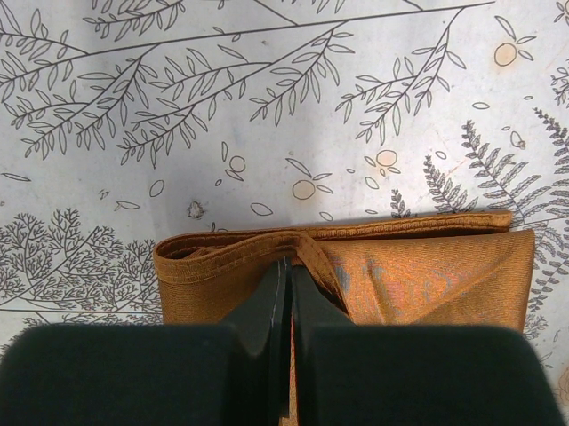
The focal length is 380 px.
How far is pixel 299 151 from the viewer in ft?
0.46

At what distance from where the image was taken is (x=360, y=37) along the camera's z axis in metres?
0.13

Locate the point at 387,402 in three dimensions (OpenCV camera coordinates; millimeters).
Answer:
(8, 15, 30)

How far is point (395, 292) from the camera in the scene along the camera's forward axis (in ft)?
0.53

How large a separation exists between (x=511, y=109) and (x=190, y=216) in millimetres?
129

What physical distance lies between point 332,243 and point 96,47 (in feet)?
0.35

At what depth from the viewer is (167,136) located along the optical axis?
0.13m

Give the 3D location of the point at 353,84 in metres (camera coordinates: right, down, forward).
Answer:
(0.024, -0.045, 0.134)

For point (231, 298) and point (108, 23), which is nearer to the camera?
point (108, 23)

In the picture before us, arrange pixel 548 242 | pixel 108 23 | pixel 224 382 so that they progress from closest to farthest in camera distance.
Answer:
pixel 224 382
pixel 108 23
pixel 548 242

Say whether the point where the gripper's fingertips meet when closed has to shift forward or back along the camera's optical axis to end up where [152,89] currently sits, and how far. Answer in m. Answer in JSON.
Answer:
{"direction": "back", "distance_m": 0.023}

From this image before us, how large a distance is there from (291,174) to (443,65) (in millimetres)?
67

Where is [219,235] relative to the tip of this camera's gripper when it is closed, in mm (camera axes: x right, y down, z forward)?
(-27, -12, -3)

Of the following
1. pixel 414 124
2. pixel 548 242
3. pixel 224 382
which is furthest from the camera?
pixel 548 242

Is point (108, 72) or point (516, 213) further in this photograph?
point (516, 213)

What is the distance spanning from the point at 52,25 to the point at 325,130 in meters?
0.09

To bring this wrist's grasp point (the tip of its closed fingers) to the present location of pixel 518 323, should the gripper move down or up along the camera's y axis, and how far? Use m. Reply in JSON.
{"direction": "down", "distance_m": 0.033}

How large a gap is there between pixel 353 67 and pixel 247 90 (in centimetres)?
3.7

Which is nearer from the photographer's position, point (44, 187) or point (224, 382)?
point (224, 382)

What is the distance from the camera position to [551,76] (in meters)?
0.14

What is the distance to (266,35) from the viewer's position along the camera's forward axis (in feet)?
0.41

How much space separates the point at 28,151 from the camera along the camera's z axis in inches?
5.08

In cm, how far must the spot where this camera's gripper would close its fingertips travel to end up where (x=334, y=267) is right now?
1.9

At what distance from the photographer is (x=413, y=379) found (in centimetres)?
3.1

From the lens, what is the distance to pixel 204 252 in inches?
5.72

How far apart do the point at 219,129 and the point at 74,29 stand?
5.2 centimetres

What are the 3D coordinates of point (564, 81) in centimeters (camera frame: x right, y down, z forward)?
(10.7, -5.1, 14.2)
